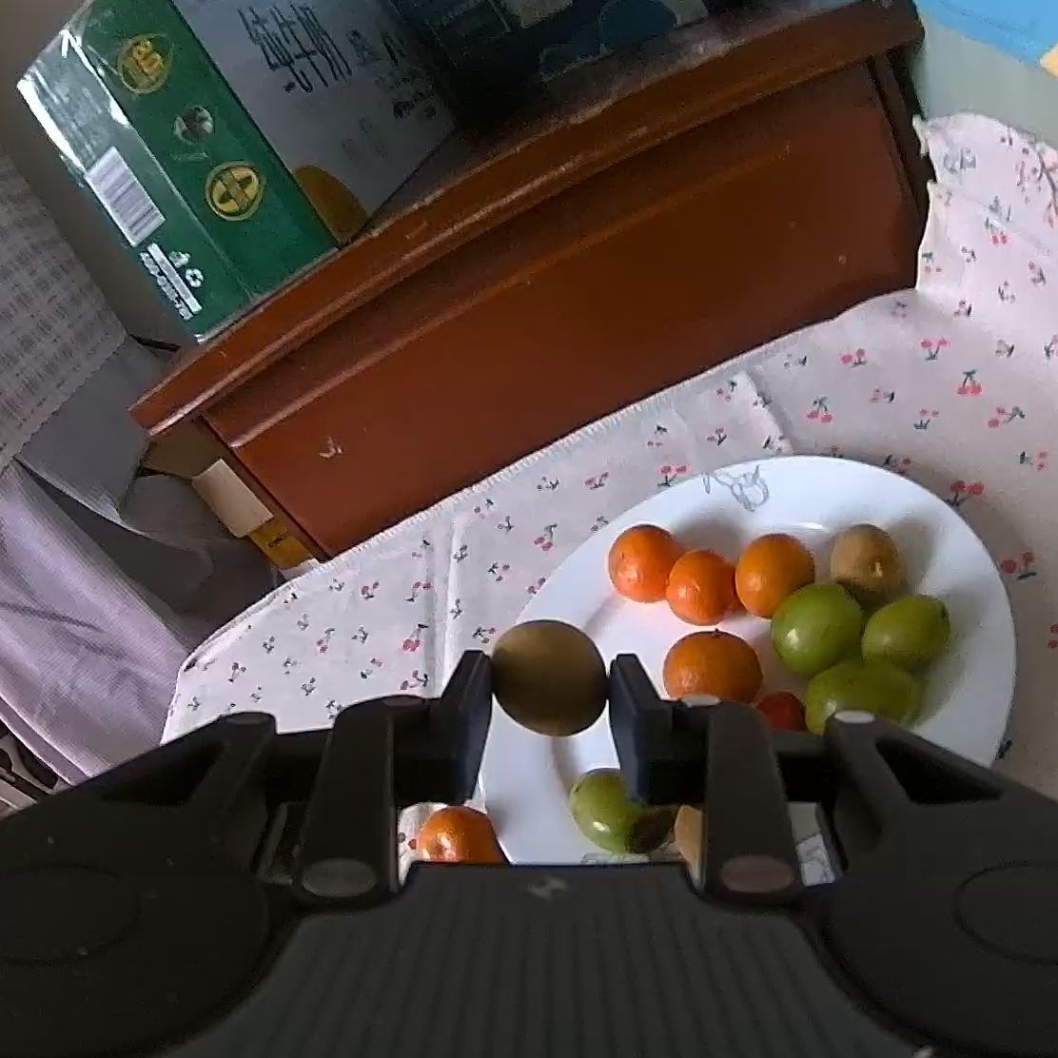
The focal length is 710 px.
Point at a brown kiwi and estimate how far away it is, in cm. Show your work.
Pixel: (552, 677)
Edges: (549, 620), (549, 735)
Size in the image = 735 - 620 = 115 px
True size ≈ 2.3 cm
Depth = focal length * true size / size in the image = 710 * 2.3 / 115 = 14.2 cm
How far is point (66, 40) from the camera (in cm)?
23.7
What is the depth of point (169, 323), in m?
0.763
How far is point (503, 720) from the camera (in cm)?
27.6
